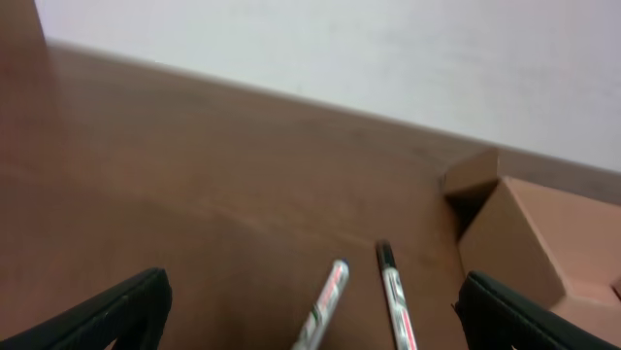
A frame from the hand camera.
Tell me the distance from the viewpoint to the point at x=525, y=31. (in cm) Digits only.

50.8

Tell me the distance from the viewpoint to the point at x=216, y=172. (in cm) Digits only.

38.7

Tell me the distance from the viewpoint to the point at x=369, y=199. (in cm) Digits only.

40.3

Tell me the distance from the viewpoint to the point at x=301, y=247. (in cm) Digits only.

31.9

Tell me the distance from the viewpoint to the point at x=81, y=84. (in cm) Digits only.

49.8

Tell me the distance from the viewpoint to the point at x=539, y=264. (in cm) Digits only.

22.8

